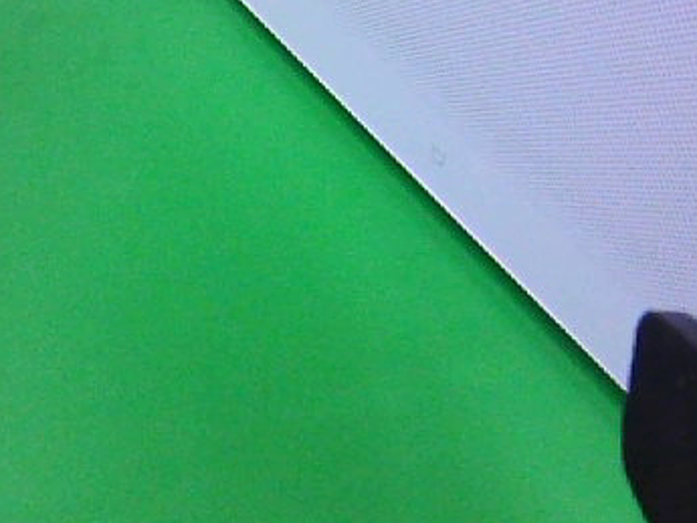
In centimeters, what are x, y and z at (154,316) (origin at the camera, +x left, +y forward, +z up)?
(7.7, 39.8, -2.2)

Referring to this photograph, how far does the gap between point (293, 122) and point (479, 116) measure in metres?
0.111

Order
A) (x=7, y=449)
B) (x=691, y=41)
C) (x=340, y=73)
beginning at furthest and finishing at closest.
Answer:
(x=340, y=73) > (x=7, y=449) > (x=691, y=41)

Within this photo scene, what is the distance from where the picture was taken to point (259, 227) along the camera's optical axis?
1.392 ft

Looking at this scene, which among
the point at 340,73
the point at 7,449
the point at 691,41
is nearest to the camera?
the point at 691,41

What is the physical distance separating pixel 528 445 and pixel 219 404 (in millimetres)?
115

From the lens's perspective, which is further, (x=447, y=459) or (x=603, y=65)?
(x=447, y=459)

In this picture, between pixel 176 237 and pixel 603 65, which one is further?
pixel 176 237

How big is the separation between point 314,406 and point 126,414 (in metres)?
0.070

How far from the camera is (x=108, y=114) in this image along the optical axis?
450 millimetres

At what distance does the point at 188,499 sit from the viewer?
0.363 meters

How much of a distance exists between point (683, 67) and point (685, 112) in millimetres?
14

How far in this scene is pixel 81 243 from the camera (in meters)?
0.413

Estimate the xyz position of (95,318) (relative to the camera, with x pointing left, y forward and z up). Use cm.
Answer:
(10.0, 39.6, -2.3)

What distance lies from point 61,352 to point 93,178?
83mm

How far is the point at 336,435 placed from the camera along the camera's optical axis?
0.380 m

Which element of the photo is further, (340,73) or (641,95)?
(340,73)

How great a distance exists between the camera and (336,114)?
0.460m

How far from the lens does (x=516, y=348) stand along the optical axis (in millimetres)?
405

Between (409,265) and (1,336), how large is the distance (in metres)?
0.166

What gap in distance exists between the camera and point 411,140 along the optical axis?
42.1 centimetres

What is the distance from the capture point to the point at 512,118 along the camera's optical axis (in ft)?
1.177

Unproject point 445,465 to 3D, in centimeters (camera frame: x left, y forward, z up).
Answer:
(-3.4, 37.9, -7.3)
